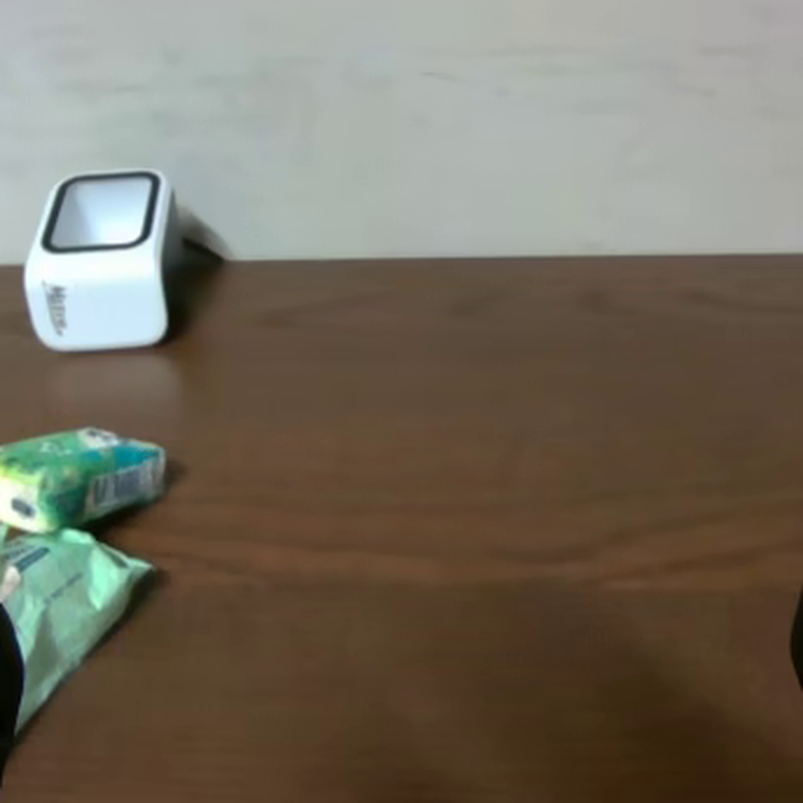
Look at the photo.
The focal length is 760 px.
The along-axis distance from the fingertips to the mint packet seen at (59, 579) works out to 16 cm.
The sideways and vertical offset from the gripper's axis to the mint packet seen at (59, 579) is 13 cm left and 12 cm down.
